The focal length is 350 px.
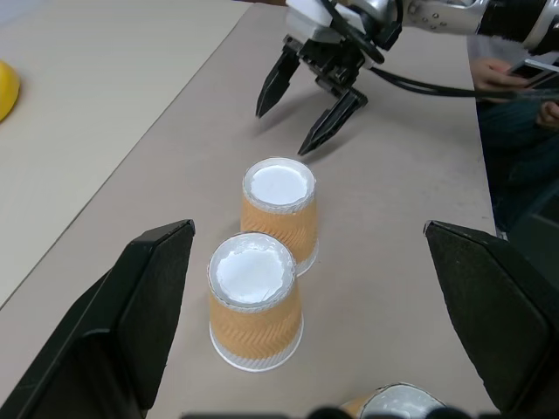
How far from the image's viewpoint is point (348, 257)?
1.023 feet

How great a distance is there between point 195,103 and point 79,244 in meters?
0.24

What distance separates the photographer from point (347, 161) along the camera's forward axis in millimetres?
394

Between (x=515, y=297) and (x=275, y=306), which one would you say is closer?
(x=515, y=297)

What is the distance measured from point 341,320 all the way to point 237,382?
0.09 meters

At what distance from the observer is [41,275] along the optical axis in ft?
0.99

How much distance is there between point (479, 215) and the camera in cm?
34.7

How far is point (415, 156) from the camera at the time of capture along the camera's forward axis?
0.40 metres

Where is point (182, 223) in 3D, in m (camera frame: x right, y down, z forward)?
(-0.028, 0.004, 0.097)

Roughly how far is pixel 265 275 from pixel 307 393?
9.6 centimetres

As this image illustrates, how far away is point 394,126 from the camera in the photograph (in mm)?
436

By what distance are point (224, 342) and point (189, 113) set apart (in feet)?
1.04

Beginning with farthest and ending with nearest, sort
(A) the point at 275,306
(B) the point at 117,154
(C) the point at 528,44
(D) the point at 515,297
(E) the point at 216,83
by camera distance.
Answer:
(E) the point at 216,83 > (B) the point at 117,154 > (C) the point at 528,44 > (A) the point at 275,306 > (D) the point at 515,297

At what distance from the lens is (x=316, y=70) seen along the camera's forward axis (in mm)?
345

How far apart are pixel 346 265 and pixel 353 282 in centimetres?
1.7

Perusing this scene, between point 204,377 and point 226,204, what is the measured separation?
0.17 metres

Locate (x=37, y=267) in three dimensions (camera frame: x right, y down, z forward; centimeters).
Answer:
(-21.9, 5.1, 30.7)

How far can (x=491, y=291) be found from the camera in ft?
0.24

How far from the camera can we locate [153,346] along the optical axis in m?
0.07

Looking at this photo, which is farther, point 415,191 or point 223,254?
point 415,191

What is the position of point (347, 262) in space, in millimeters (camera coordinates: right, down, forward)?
(59, 46, 309)

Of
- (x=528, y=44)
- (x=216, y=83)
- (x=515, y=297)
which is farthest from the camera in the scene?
(x=216, y=83)
